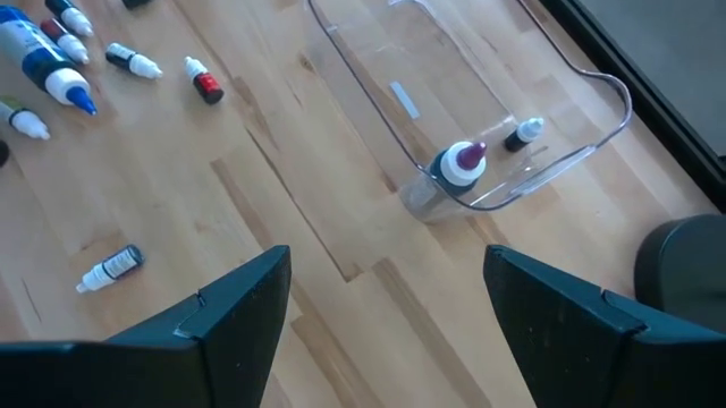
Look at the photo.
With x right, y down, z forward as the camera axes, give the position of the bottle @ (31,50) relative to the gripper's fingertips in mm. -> [-278, -142, 189]
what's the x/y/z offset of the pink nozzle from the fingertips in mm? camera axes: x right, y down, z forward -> [60, -48, 129]
